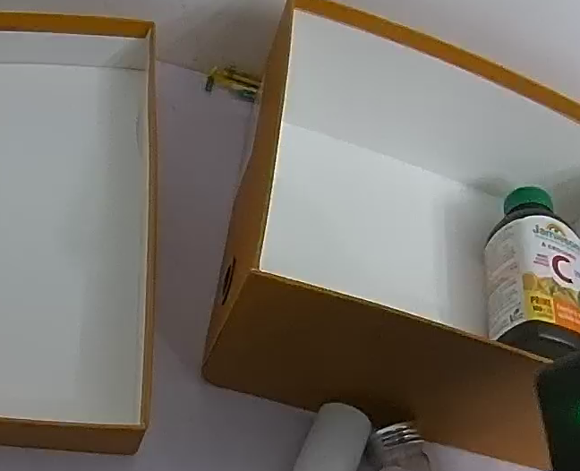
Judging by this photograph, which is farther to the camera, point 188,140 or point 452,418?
point 188,140

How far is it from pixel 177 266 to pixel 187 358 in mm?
65

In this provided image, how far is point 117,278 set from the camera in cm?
39.5

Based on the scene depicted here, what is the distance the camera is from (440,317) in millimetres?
460

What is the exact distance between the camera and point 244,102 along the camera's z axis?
1.748 feet

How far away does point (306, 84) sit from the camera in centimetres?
50.0

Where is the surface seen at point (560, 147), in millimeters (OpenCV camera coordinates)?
(220, -74, 508)

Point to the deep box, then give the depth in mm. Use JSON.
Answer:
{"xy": [362, 342], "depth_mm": 329}

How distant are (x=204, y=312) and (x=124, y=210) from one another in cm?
8.5

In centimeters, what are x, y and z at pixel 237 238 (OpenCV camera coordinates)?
(-3.0, 0.2, 39.0)

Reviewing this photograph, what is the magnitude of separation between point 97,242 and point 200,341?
0.293 feet

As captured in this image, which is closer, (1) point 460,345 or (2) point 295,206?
(1) point 460,345

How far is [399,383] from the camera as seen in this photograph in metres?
0.357

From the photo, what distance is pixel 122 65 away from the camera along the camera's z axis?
0.504m

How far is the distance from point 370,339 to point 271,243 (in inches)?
5.60

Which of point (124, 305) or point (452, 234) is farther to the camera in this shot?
point (452, 234)

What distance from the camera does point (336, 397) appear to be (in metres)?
0.375

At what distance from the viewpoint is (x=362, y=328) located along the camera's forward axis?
1.047 feet
